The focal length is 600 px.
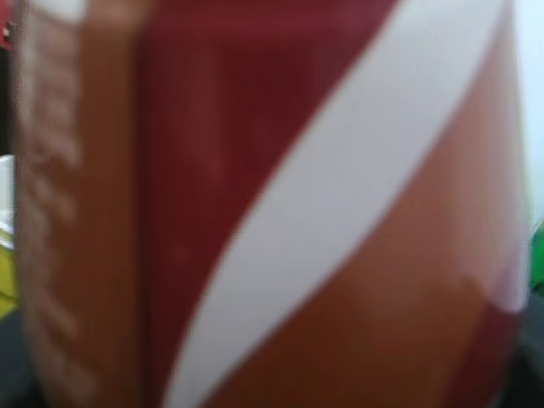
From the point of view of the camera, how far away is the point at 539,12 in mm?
384

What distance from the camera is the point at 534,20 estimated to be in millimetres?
386

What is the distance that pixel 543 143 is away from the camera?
40.9cm

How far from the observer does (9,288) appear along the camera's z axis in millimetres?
243
